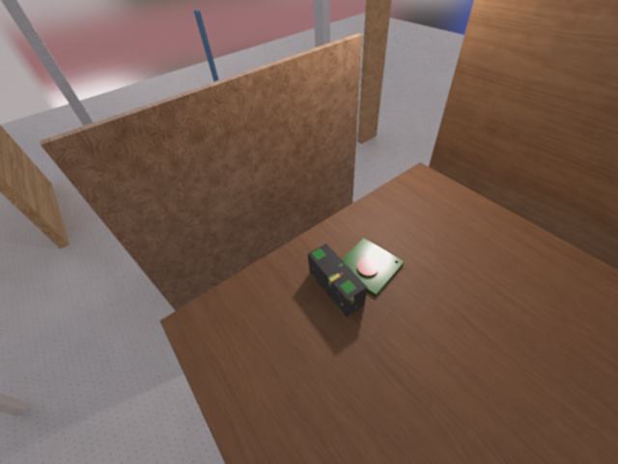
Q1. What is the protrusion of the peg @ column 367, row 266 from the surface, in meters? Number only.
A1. 0.008

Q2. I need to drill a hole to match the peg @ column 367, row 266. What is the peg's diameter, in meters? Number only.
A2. 0.051

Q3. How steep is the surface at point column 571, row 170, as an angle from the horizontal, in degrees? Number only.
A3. 90

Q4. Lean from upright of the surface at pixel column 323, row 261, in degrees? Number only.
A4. 90

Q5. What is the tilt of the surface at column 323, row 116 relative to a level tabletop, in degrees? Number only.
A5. 90

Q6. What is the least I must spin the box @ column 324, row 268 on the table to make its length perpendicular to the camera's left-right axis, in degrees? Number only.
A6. 30

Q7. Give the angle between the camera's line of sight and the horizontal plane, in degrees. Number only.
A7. 48

